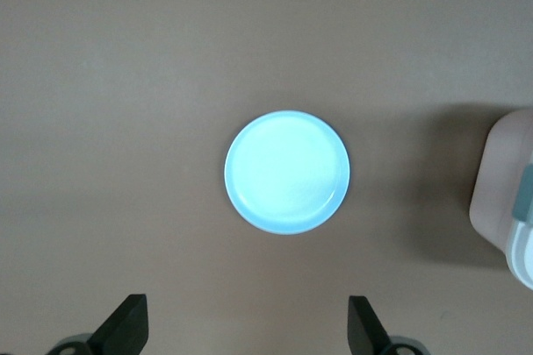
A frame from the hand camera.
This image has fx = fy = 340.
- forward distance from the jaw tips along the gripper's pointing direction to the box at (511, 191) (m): 0.256
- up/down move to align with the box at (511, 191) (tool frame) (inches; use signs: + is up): +1.3
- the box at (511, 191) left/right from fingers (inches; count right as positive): +12.2
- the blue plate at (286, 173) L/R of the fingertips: right
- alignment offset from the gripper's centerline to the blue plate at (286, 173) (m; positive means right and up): +0.037, +0.051
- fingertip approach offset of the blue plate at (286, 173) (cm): 36.0
